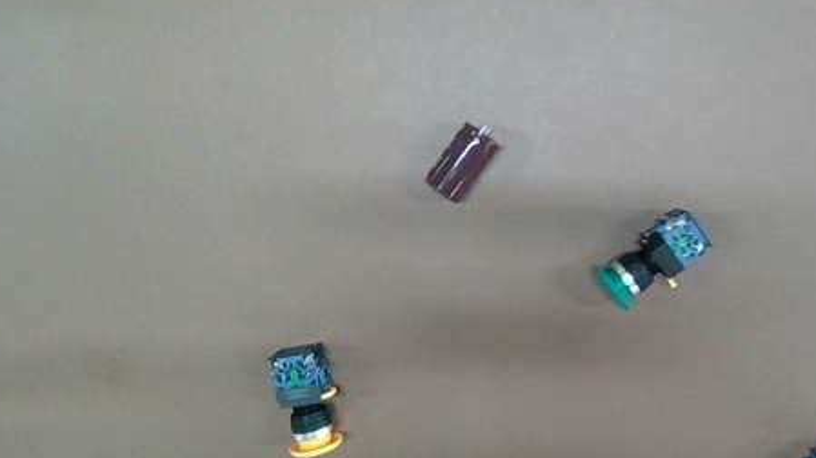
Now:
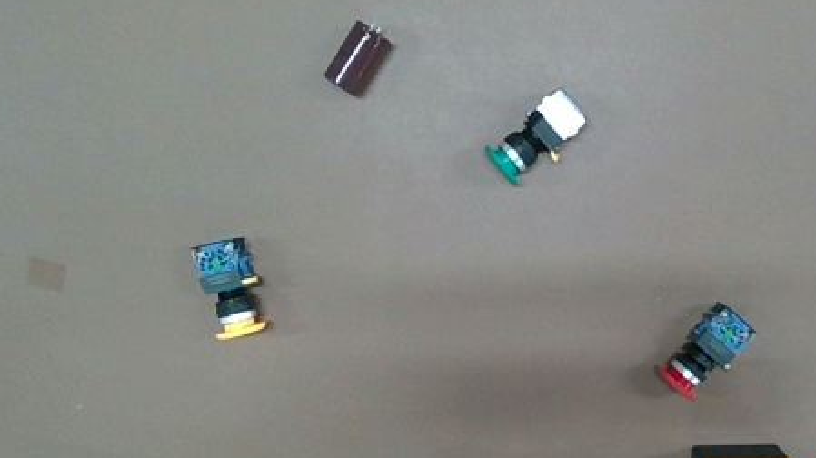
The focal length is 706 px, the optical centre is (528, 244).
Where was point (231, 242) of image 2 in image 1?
[311, 351]
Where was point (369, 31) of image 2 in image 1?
[478, 136]
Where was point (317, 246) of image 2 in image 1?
[401, 356]
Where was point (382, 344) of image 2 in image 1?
out of view
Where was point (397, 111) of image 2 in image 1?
[499, 219]
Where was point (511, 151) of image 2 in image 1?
[626, 275]
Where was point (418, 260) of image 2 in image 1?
[511, 378]
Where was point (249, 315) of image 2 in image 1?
[326, 431]
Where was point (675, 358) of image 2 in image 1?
out of view
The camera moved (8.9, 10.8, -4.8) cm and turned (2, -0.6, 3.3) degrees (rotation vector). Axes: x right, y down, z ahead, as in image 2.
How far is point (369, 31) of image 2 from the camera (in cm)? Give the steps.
Same point in image 1: (478, 136)
Lens distortion: small
With the camera's turn undone = (478, 136) rotated by (-2, 0.6, -3.3) degrees = (480, 164)
Disparity in y = 164 - 31 = 133 px
Pixels from centre = 164 - 244 = -80 px
Depth = (focal length * move down - pixels from centre * move ahead) / disparity = (706 * 10.8 - (-80) * (-4.8)) / 133 = (7624.8 - 384) / 133 = 7240.8 / 133 = 54.4 cm
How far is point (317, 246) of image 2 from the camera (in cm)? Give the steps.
Same point in image 1: (401, 356)
Lens distortion: small
With the camera's turn undone = (401, 356) rotated by (-2, 0.6, -3.3) degrees = (415, 388)
Disparity in y = 388 - 246 = 142 px
Pixels from centre = 388 - 244 = 144 px
Depth = (focal length * move down - pixels from centre * move ahead) / disparity = (706 * 10.8 - 144 * (-4.8)) / 142 = (7624.8 - (-691.2)) / 142 = 8316 / 142 = 58.6 cm
